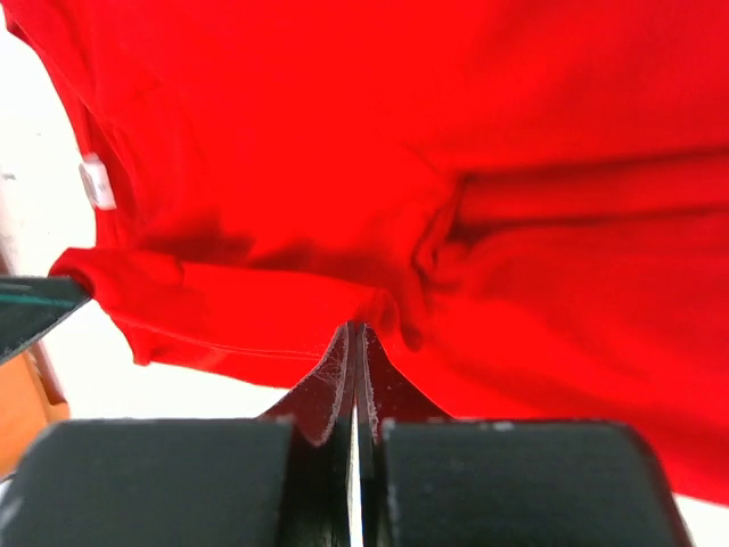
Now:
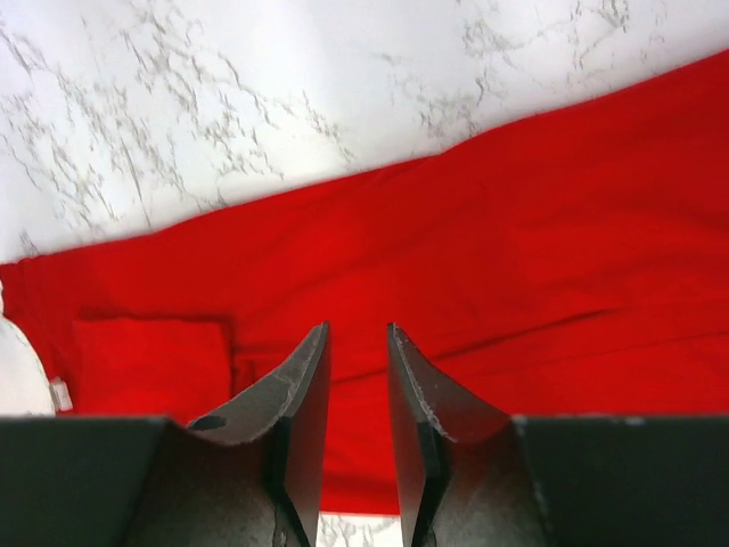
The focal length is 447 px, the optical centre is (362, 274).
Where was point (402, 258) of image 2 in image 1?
out of view
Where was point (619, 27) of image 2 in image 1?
out of view
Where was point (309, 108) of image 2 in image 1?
out of view
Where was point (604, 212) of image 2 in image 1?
out of view
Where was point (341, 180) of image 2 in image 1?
out of view
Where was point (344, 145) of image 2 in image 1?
out of view
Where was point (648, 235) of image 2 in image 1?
out of view
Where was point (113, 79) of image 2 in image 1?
out of view
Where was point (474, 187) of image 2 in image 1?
out of view
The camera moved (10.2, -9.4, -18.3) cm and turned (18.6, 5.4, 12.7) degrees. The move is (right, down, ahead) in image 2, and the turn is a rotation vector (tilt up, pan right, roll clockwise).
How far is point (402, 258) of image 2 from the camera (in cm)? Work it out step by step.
Match in image 1: out of view, so can't triangulate
Depth by eye ≈ 28.1 cm
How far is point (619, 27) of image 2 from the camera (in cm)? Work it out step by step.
Match in image 1: out of view, so can't triangulate
Depth by eye ≈ 22.5 cm
